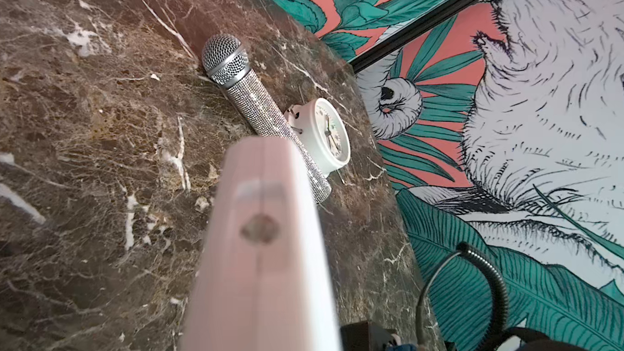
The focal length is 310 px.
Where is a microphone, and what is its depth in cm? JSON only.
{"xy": [225, 64], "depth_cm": 32.6}
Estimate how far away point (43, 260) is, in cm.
18.1
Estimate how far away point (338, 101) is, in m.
0.682
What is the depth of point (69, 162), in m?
0.210
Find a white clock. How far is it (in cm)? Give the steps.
Position in the image: (313, 118)
Opposite edges: (304, 105), (345, 164)
Span in pixels = √((345 − 304)² + (164 − 105)²) = 72 px
Physical span ≈ 10.3 cm
Depth = focal length × physical span ÷ span in pixels = 310 × 10.3 ÷ 72 = 44.3 cm
